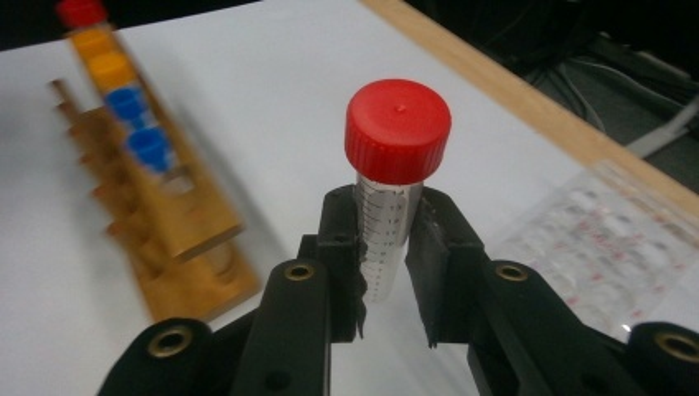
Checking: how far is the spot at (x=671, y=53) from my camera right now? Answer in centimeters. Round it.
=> 165 cm.
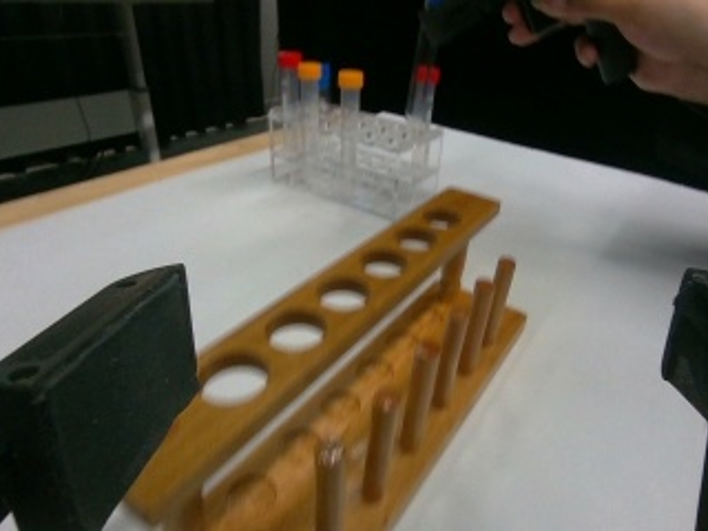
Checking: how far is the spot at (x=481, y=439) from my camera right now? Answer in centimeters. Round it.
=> 24 cm.
